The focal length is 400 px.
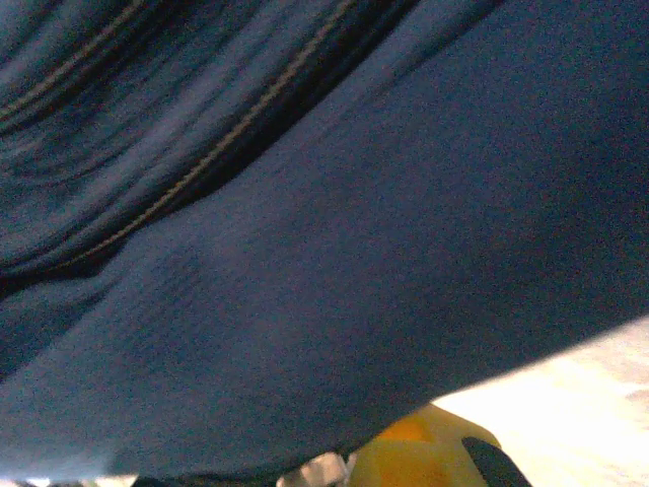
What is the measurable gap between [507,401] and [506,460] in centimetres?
8.9

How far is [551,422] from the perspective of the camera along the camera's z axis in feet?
0.417

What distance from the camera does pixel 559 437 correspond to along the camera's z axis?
0.126 m

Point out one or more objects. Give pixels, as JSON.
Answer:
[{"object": "bag", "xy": [355, 254]}]

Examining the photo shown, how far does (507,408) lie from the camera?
13.5 cm

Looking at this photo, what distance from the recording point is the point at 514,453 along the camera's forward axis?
5.35 inches

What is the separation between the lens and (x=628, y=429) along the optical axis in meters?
0.114

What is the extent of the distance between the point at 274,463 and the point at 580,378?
106 mm

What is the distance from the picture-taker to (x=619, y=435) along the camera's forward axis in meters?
0.116

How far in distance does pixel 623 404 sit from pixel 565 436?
0.021 m

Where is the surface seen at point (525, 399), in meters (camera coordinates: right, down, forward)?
(0.067, 0.052, 0.131)

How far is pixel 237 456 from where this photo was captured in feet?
0.195

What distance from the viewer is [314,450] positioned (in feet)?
0.196

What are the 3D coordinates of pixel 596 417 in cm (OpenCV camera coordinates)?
(8.2, 5.2, 11.9)
